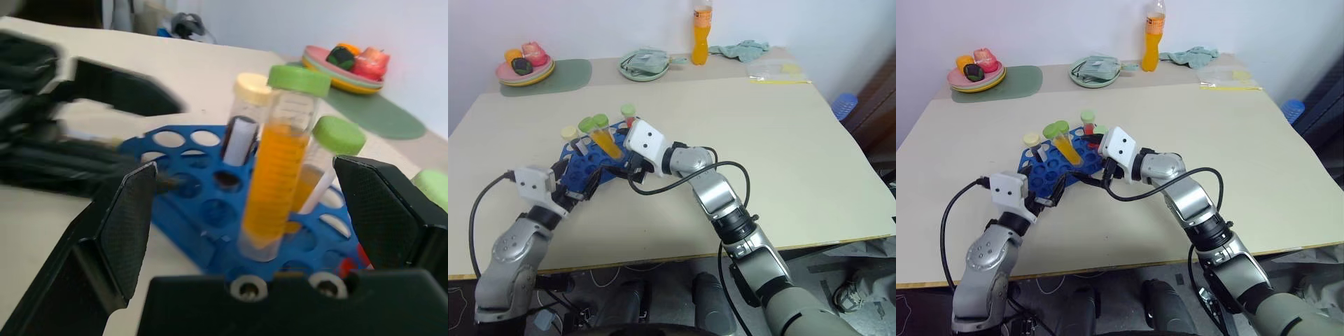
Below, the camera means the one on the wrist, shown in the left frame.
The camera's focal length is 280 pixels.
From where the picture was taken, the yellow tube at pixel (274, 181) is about 6.1 inches away.
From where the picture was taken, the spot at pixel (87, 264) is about 2.5 inches away.
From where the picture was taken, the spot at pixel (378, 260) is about 3.0 inches away.
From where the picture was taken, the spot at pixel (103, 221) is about 2.5 inches away.
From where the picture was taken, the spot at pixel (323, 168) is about 7.4 inches away.
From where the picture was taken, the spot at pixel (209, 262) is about 6.9 inches away.
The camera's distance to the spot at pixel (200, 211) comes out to 7.6 inches.
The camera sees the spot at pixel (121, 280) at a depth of 2.8 inches.
